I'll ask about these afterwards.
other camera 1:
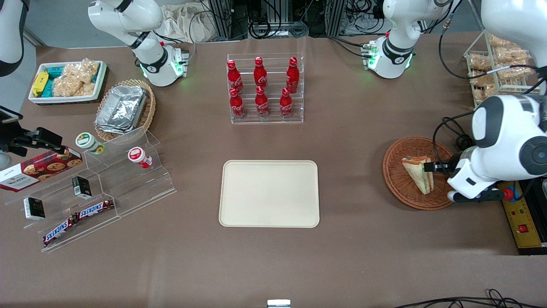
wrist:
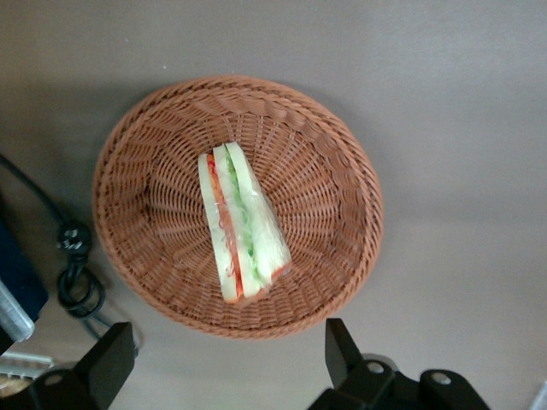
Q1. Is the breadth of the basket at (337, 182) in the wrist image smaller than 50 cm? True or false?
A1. True.

